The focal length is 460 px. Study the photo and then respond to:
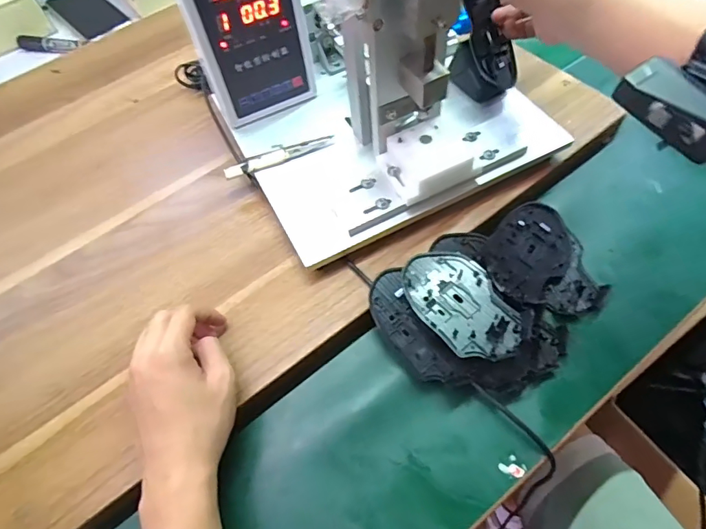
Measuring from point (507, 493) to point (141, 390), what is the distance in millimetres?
288

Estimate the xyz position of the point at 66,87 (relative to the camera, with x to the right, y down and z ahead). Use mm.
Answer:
(-412, -255, 668)

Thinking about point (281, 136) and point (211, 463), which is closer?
point (211, 463)

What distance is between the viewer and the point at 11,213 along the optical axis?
0.51 metres

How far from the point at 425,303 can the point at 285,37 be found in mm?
303

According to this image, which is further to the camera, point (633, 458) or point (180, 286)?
point (633, 458)

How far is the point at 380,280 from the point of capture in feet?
1.37

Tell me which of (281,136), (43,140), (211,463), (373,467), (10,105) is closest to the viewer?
(211,463)

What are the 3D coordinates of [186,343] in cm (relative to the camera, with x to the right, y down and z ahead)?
(-12.6, 6.0, 35.1)

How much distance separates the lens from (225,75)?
0.47 m

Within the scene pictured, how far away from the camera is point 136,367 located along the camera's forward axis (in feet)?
1.13

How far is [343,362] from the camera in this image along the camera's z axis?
42.3 centimetres

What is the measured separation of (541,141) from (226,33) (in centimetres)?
33.0

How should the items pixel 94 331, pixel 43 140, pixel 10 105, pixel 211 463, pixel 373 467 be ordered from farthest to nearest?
pixel 10 105
pixel 43 140
pixel 94 331
pixel 373 467
pixel 211 463

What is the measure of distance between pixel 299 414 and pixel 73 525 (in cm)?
18.1

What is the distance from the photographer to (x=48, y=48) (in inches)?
28.98

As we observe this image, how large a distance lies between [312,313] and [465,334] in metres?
0.14

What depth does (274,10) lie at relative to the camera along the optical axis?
447mm

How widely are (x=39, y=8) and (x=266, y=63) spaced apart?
1.751 feet

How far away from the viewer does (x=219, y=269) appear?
455mm

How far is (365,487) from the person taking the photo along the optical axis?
0.37 meters

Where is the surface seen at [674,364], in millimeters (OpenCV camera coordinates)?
(544, 169, 784)

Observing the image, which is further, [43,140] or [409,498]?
[43,140]
